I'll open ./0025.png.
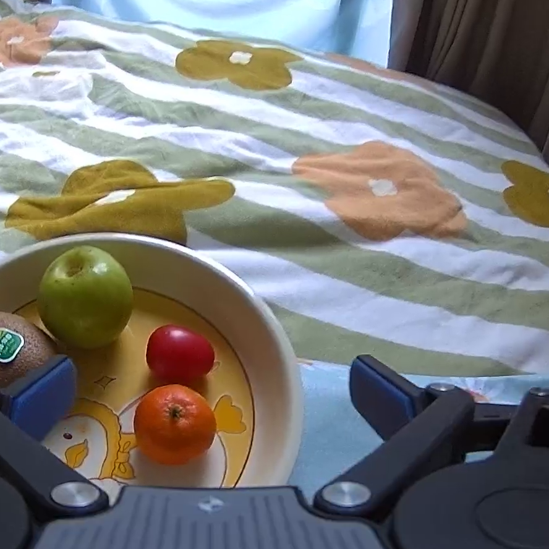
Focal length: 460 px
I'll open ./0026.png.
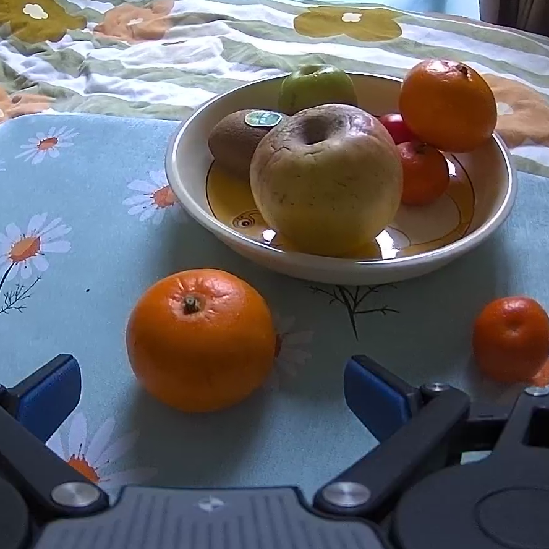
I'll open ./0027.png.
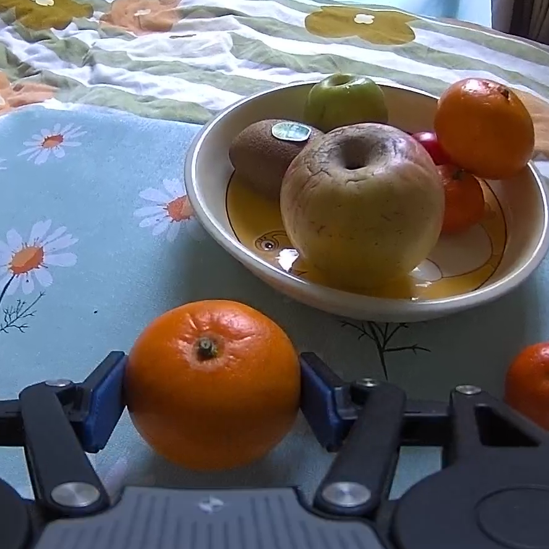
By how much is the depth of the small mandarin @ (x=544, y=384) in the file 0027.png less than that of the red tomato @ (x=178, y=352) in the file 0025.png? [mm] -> 93 mm
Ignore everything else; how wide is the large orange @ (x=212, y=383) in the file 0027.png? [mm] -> around 48 mm
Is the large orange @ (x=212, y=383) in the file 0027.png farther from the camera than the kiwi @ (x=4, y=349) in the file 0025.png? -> no
